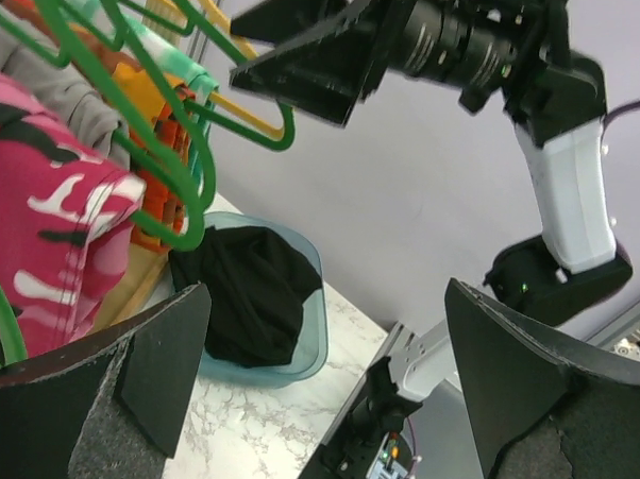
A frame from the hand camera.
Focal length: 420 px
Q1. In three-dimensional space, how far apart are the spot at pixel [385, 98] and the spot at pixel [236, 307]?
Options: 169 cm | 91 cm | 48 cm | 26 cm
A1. 48 cm

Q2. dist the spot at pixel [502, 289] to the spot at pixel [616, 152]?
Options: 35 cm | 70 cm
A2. 35 cm

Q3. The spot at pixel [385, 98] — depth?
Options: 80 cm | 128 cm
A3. 80 cm

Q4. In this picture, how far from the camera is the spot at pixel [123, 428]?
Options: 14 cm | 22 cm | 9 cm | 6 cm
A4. 9 cm

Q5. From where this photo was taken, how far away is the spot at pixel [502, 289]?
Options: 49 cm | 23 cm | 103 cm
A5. 49 cm

